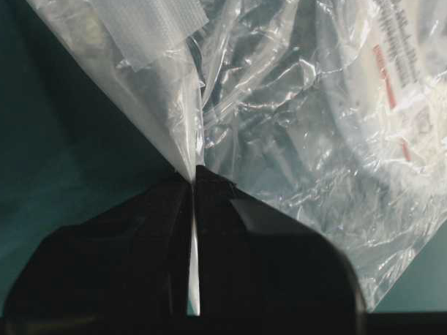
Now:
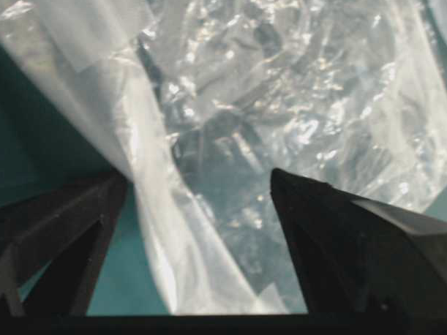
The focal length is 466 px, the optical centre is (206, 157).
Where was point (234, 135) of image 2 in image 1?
[267, 138]
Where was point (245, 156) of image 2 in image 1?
[275, 158]
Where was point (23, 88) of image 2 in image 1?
[73, 80]
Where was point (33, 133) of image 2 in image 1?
[79, 126]
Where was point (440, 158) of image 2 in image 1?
out of view
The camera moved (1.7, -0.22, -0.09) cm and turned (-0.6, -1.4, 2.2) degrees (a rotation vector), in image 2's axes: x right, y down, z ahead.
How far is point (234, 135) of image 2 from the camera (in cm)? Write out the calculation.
Same point in image 1: (267, 138)
Lens distortion: small
With the camera's turn undone = (267, 138) rotated by (0.6, 1.4, -2.2) degrees = (278, 130)
Parallax in x = 278 − 234 = 44 px
Pixels from centre = 278 − 206 = 72 px
Depth = (focal length × move right − pixels from centre × move ahead) / parallax = (466 × 1.7 − 72 × (-0.09)) / 44 = (792.2 − (-6.48)) / 44 = 798.68 / 44 = 18.2 cm
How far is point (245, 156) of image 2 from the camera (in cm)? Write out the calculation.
Same point in image 1: (275, 158)
Lens distortion: small
With the camera's turn undone = (275, 158) rotated by (0.6, 1.4, -2.2) degrees = (287, 150)
Parallax in x = 287 − 245 = 42 px
Pixels from centre = 287 − 206 = 81 px
Depth = (focal length × move right − pixels from centre × move ahead) / parallax = (466 × 1.7 − 81 × (-0.09)) / 42 = (792.2 − (-7.29)) / 42 = 799.49 / 42 = 19.0 cm
